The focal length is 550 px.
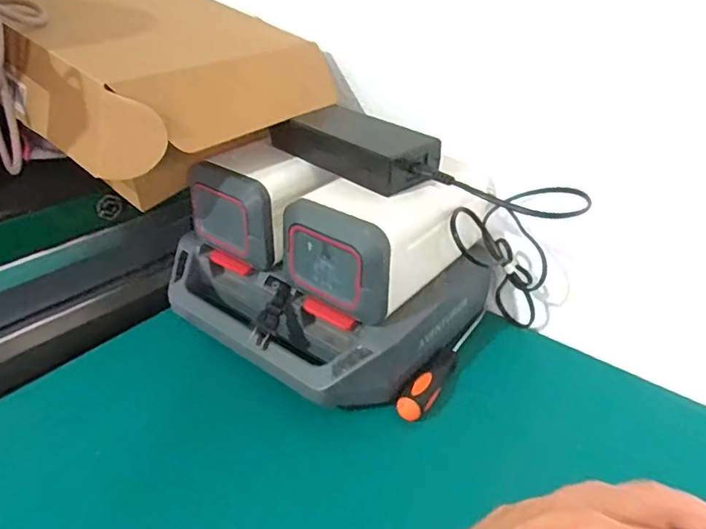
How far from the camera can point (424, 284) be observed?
520 mm

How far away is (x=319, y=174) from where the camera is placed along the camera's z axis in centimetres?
55.3

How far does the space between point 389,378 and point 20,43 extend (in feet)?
1.565

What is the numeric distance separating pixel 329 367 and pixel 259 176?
185mm

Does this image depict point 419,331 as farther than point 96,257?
No

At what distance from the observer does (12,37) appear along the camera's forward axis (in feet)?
1.725

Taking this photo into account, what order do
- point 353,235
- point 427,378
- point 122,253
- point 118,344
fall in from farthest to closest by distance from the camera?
point 122,253 → point 118,344 → point 427,378 → point 353,235

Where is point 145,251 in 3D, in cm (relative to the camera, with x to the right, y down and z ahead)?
(-25.4, -1.5, 66.6)

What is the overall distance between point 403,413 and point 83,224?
44.7 cm

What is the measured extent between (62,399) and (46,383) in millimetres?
22

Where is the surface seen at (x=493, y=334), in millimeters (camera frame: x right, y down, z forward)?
(147, 74, 586)

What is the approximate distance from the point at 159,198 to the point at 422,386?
12.45 inches

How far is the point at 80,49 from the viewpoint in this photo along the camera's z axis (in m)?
0.652

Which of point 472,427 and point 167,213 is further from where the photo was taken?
point 167,213

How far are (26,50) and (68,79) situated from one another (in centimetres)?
9.3

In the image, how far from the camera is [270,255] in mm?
534

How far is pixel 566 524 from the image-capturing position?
20.5cm

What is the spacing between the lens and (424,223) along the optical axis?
47.5 centimetres

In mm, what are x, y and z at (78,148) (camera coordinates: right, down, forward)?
(-248, -105, 490)

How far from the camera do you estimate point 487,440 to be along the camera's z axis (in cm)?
59.3

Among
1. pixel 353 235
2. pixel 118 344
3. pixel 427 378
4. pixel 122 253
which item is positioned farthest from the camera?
pixel 122 253

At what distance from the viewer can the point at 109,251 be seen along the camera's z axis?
631 millimetres

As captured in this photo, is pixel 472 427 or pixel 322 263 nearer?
pixel 322 263
